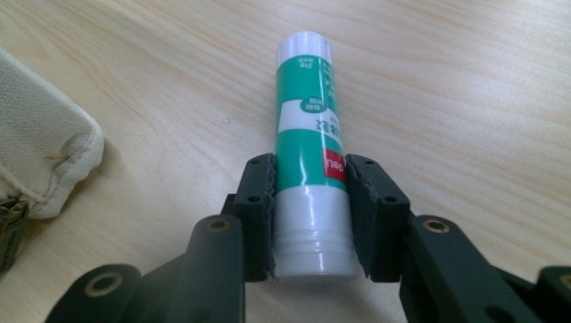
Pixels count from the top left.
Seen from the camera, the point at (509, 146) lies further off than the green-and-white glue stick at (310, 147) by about 4 cm.
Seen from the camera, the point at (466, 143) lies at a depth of 13 cm.
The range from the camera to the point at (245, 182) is 8 cm.
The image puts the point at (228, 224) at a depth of 7 cm.
